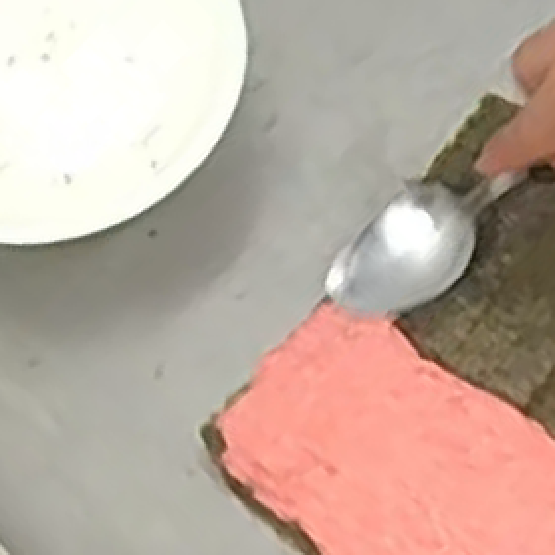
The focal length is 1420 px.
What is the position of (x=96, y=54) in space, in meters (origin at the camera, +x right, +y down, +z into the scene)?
(-0.068, -0.084, 0.547)

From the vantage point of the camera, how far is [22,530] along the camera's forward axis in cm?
49.0

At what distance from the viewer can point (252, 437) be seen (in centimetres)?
49.0

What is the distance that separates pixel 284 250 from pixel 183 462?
3.47 inches

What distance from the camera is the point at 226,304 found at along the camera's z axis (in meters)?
0.519

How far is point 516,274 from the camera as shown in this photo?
0.514 meters

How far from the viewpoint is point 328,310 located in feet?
1.675

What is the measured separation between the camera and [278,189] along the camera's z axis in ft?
1.760

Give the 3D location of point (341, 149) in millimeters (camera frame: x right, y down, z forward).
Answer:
(25, -48, 543)

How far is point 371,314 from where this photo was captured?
1.651 feet

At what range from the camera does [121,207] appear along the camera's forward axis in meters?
0.511

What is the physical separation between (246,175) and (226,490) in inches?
4.82

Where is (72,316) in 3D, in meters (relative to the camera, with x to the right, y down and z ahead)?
(-0.075, 0.014, 0.520)

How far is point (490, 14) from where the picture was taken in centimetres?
56.7

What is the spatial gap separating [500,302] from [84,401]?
0.505 feet

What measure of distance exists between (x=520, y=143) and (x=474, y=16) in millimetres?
125

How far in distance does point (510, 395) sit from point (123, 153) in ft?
0.544

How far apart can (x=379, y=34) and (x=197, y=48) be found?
7.6 cm
